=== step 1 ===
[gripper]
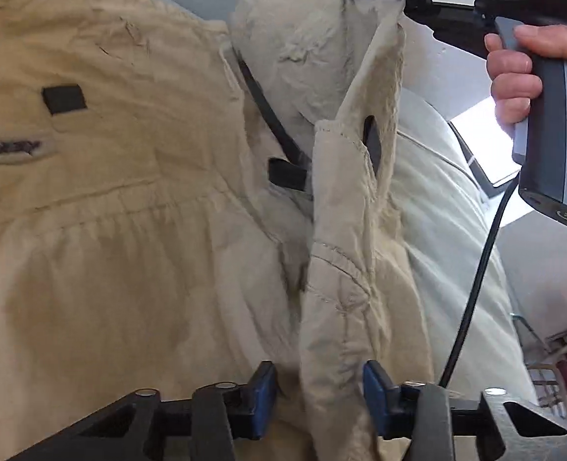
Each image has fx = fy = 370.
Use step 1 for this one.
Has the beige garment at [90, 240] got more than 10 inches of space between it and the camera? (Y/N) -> N
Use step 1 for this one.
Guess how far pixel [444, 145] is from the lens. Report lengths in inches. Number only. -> 20.7
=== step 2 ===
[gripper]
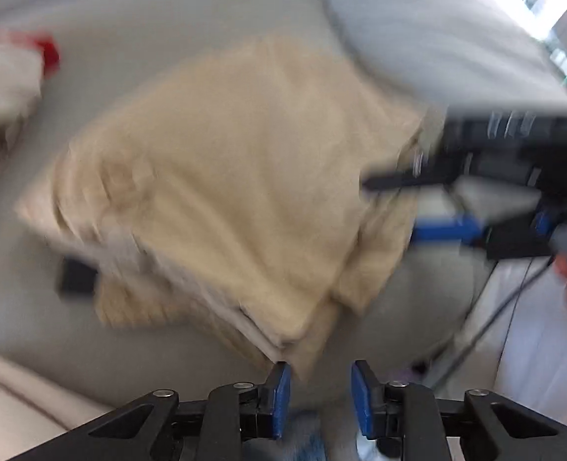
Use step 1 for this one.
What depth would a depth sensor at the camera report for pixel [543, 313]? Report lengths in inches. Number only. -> 68.8
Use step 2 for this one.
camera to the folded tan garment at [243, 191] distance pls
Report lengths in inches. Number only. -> 9.0
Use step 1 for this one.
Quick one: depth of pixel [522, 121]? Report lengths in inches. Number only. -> 5.4
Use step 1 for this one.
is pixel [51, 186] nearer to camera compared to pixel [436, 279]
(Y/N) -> Y
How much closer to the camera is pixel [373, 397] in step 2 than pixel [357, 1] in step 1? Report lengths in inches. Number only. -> 4.7
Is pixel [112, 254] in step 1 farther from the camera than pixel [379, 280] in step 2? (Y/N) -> N
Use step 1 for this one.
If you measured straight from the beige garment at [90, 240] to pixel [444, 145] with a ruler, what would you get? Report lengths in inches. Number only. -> 20.5
